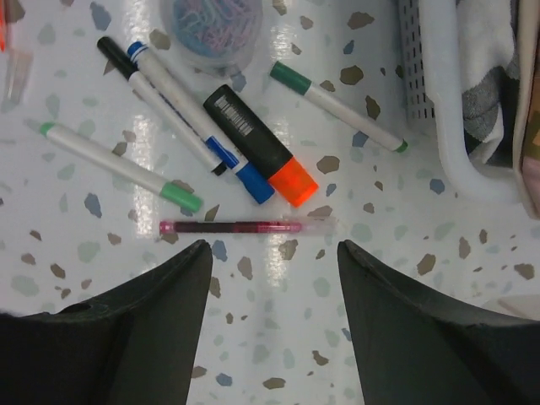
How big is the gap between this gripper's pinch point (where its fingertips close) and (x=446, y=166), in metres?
0.101

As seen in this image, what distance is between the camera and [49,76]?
0.232 metres

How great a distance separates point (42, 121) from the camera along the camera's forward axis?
9.34 inches

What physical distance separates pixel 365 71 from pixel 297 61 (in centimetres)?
5.5

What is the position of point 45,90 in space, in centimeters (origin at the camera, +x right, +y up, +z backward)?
(-16.5, 8.3, -23.4)

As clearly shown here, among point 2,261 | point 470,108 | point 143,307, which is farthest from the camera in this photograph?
point 2,261

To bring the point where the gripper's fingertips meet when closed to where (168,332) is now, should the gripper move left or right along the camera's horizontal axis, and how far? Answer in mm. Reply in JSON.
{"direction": "left", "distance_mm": 29}

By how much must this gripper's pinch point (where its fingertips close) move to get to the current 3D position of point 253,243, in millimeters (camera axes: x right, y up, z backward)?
(-18, -12, -125)

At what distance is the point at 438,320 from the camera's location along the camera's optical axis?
62mm

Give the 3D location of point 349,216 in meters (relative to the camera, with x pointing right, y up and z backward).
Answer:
(0.061, -0.007, -0.280)

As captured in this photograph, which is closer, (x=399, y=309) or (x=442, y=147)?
(x=399, y=309)

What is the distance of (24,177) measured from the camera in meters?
0.243

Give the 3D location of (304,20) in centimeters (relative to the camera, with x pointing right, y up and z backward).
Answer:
(2.0, 14.0, -24.6)

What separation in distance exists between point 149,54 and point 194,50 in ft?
0.177

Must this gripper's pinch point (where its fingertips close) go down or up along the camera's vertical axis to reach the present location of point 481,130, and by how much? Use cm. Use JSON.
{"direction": "up", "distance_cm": 5.7}

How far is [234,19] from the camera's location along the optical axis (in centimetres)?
19.9

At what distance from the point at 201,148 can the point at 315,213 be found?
10.5 centimetres

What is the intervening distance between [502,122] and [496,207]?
0.516ft

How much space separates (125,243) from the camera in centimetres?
26.1

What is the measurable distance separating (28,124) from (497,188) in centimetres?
30.8

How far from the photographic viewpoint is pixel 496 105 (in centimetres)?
16.4

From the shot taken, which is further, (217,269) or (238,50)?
(217,269)

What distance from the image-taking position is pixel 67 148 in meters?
0.237

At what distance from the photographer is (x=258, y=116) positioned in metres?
0.255

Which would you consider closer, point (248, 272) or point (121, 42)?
point (121, 42)

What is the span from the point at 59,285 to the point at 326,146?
240mm

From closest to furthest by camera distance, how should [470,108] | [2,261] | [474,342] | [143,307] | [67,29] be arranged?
[474,342], [143,307], [470,108], [67,29], [2,261]
